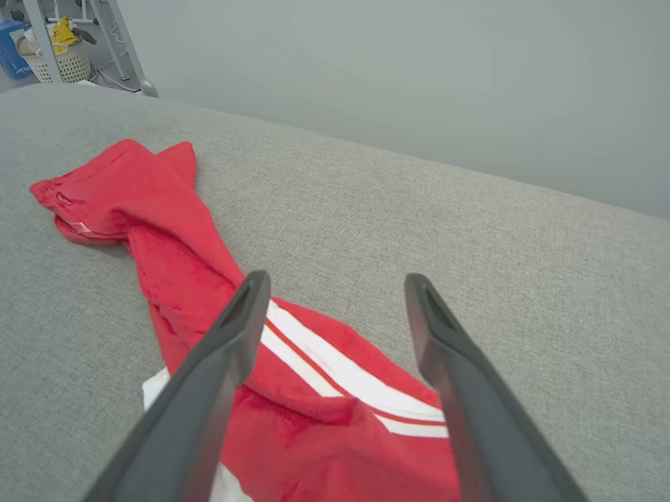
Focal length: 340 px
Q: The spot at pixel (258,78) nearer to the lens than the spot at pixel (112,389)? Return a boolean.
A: False
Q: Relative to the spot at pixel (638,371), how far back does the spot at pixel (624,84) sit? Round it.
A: Around 0.19 meters deeper.
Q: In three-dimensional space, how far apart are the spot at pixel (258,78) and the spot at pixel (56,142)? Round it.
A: Just about 0.38 meters.
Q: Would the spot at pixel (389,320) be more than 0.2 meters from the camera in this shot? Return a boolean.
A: True
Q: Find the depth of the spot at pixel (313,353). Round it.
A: It's about 0.21 meters away.
